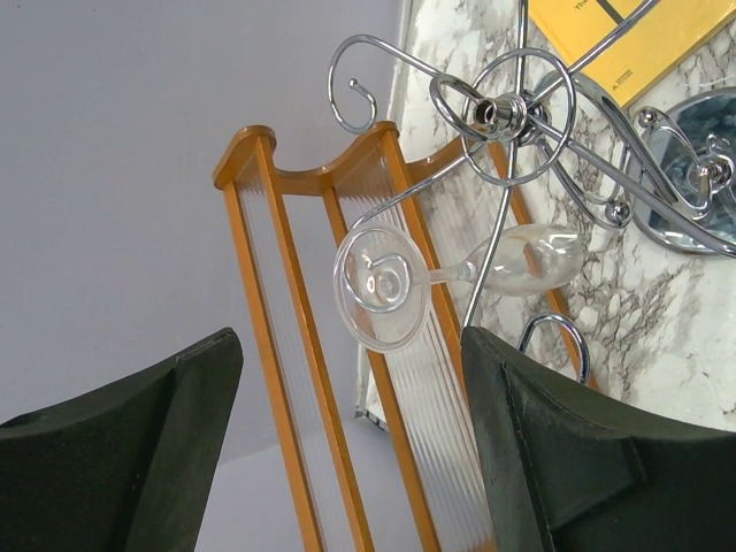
What is the direct line distance between the spot at (x=206, y=446) and the spot at (x=674, y=338) in centimetres? Just the number. -> 46.1
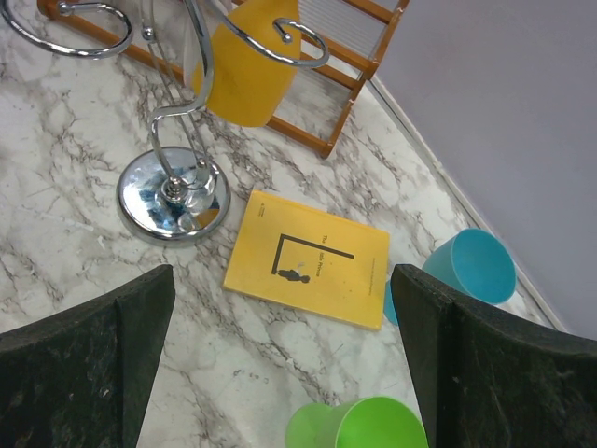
What is the direct line distance between the spot at (x=182, y=288) and the spot at (x=261, y=175) in centimetres? Just the number. -> 20.3
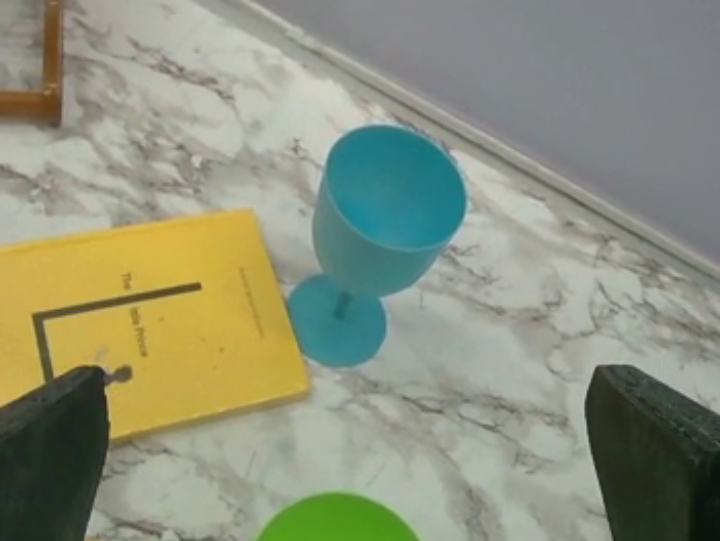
What is the direct line distance between the spot at (x=458, y=263) and the spot at (x=671, y=306) in centimetres? Just the number. -> 18.9
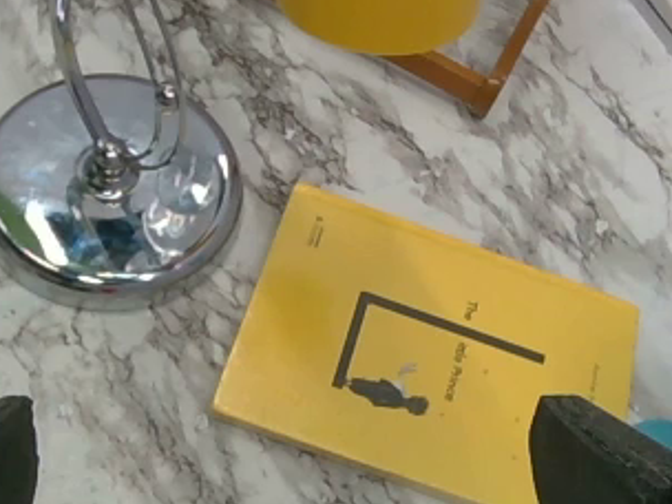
What is the direct line distance between the spot at (x=345, y=29) and the spot at (x=407, y=487) in centimetres? Just the number. -> 23.4
